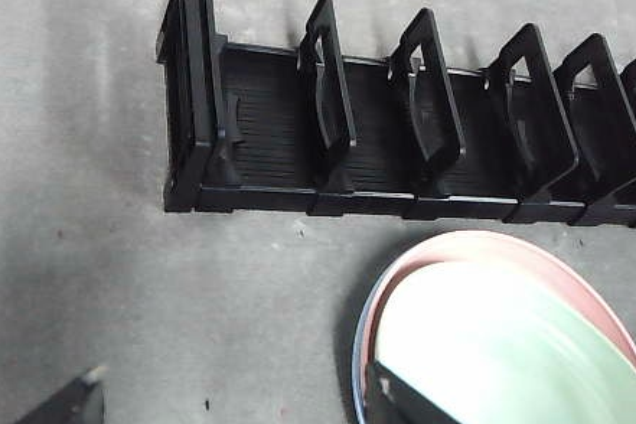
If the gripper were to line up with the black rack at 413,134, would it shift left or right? right
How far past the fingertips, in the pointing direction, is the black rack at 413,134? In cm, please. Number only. 32.1
